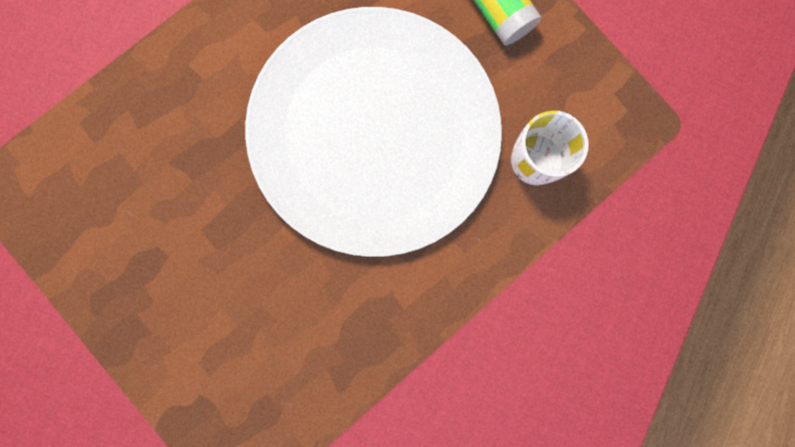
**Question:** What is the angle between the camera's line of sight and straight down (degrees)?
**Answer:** 8

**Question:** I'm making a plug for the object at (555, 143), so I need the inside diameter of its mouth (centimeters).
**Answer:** 6

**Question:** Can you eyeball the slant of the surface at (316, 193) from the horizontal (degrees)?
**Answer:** 1

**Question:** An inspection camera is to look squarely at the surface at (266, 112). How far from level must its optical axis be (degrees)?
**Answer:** 68

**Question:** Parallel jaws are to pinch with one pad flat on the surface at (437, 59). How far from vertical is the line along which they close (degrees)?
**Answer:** 19

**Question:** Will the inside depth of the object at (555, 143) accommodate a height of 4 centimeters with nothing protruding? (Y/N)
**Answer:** Y

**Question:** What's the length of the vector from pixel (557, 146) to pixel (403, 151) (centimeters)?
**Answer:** 16

